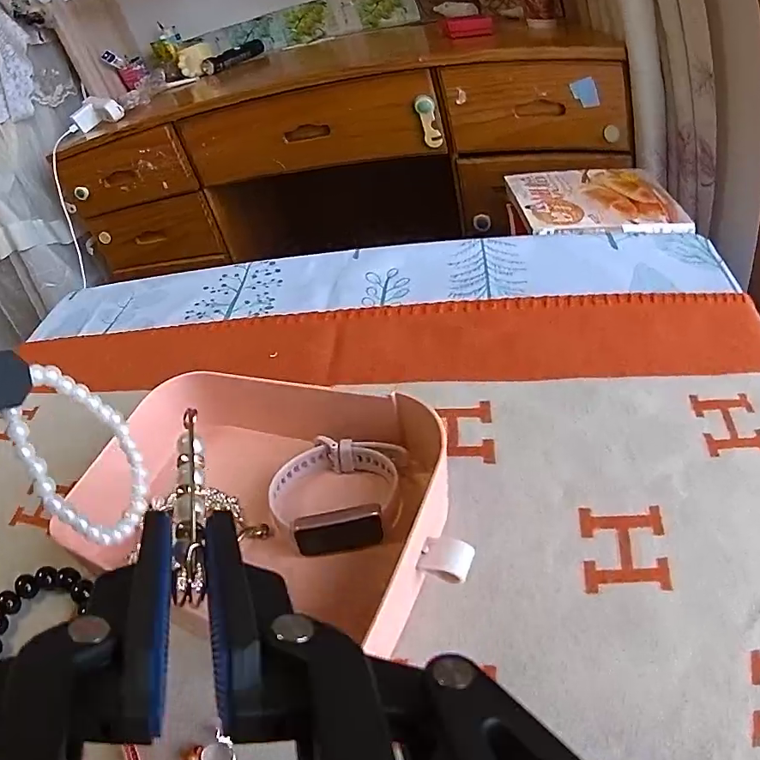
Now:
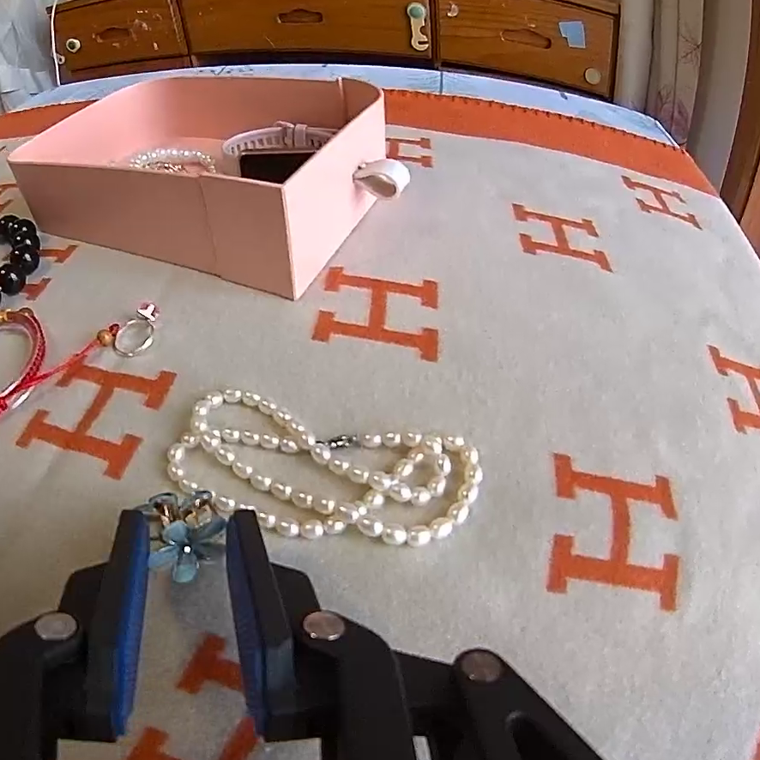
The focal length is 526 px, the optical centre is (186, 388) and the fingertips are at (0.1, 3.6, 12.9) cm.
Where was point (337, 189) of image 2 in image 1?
[404, 583]
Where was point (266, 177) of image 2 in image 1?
[327, 552]
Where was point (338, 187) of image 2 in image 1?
[405, 581]
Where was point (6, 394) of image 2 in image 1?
out of view
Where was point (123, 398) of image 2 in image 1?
out of view
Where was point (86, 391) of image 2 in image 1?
out of view
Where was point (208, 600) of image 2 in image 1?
out of view
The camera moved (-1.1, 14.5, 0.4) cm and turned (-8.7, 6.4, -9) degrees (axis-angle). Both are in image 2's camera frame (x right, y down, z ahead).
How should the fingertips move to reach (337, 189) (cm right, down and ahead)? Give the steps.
Match in image 1: (404, 583)
Lens distortion: too large to triangulate
Depth by eye ≈ 19.5 cm
Right of the camera ≈ 6.1 cm
Down from the camera ≈ -8.1 cm
Offset = (right, down, depth) - fingertips = (6.1, -8.1, 19.5) - (0.1, 3.6, 12.9) = (6.0, -11.7, 6.6) cm
Between the fingers? no
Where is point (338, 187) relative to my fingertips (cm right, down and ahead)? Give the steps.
Match in image 1: (405, 581)
Lens distortion: too large to triangulate
Depth by eye ≈ 19.4 cm
Right of the camera ≈ 6.1 cm
Down from the camera ≈ -8.1 cm
Offset = (right, down, depth) - fingertips = (6.1, -8.1, 19.4) - (0.1, 3.6, 12.9) = (6.0, -11.7, 6.5) cm
Between the fingers? no
